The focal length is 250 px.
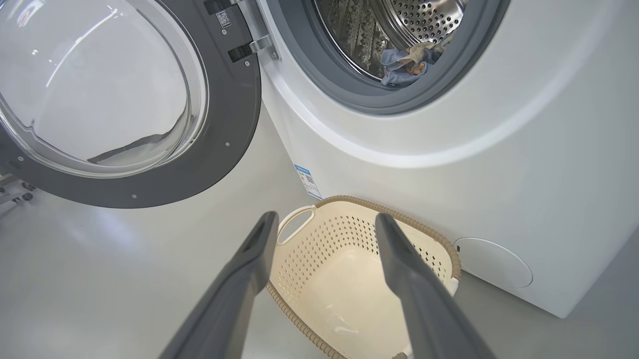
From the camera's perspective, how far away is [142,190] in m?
0.437

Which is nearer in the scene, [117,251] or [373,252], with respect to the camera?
[373,252]

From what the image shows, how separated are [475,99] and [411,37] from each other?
1.218 feet

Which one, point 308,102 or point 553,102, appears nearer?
point 553,102

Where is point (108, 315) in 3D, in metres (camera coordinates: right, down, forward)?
(-0.526, 0.342, 0.577)

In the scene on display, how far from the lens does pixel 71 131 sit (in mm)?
342

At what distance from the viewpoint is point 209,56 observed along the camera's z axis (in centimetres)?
38.0

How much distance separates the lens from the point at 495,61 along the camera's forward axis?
202mm

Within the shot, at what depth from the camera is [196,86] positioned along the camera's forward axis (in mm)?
379

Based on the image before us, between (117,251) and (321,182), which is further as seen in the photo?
(117,251)

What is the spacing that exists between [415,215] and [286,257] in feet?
0.774

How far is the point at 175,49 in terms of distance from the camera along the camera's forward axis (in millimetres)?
342

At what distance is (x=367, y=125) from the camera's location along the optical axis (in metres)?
0.363

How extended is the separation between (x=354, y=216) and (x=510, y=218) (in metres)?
0.248

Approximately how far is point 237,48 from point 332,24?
0.559 feet

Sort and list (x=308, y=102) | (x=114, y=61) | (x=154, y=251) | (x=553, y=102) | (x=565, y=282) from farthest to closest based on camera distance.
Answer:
1. (x=154, y=251)
2. (x=308, y=102)
3. (x=114, y=61)
4. (x=565, y=282)
5. (x=553, y=102)

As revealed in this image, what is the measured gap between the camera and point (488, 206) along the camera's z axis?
0.895ft

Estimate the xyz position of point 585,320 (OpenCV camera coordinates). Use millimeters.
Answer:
(338, 182, 288)

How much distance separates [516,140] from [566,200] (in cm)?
7.0

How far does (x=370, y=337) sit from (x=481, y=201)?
0.271 m

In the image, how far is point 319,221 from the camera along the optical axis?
476 mm

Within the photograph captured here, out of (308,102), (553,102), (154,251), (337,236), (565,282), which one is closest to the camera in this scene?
(553,102)

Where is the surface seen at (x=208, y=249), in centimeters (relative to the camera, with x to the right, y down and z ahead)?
(-30.7, 19.7, 66.8)
